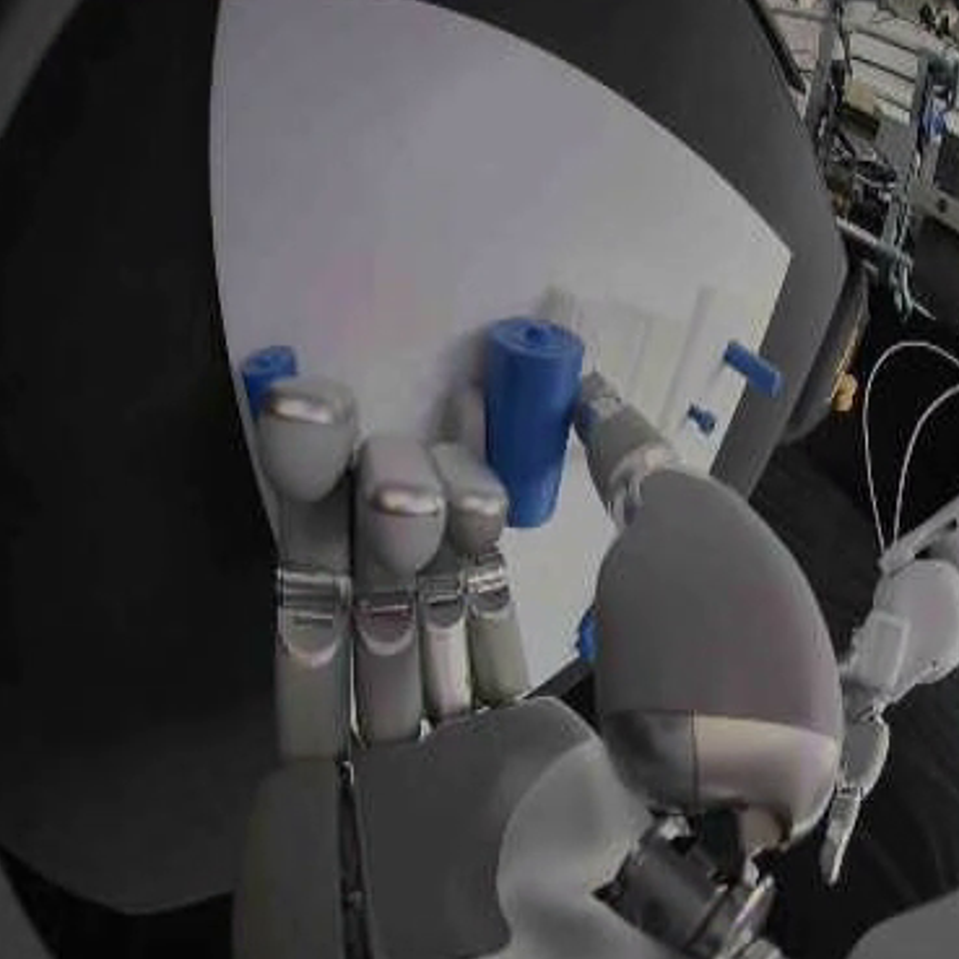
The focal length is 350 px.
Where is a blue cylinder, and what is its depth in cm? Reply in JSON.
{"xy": [534, 365], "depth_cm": 10.5}
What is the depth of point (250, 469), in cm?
9.0
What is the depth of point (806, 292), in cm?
31.2
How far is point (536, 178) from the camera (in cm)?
9.7
